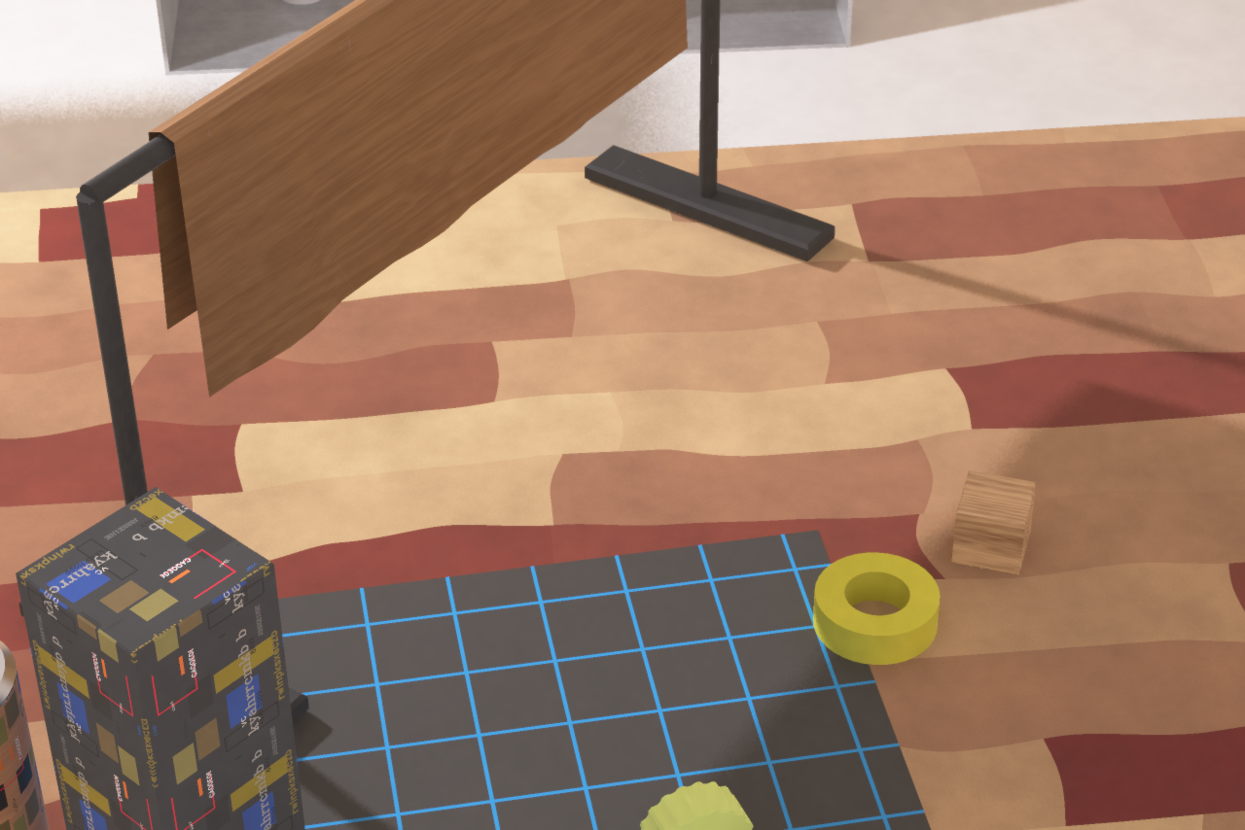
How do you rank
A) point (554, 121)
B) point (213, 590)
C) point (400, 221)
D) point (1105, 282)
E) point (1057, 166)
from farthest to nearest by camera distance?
point (1057, 166), point (1105, 282), point (554, 121), point (400, 221), point (213, 590)

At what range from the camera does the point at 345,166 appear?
124.0 centimetres

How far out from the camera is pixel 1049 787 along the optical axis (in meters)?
1.206

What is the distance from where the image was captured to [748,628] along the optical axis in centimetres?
129.2

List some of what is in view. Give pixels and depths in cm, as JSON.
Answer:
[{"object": "block", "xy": [993, 522], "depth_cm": 130.5}]

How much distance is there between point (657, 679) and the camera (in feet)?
4.146

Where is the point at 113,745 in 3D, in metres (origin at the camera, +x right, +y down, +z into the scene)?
(-0.198, 0.129, 1.023)

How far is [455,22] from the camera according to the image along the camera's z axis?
1275 mm

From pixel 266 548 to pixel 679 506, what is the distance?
0.213 meters

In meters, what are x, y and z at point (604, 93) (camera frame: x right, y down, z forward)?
(-0.010, -0.172, 1.408)

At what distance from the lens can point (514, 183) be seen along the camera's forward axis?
161.0 cm

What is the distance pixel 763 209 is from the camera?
1563 mm

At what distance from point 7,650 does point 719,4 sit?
0.599 meters

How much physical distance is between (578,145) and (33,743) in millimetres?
1840

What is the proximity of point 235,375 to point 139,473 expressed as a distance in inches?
2.61

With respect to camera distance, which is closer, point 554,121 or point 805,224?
point 554,121

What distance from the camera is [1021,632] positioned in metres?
1.289

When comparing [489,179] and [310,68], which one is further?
[489,179]
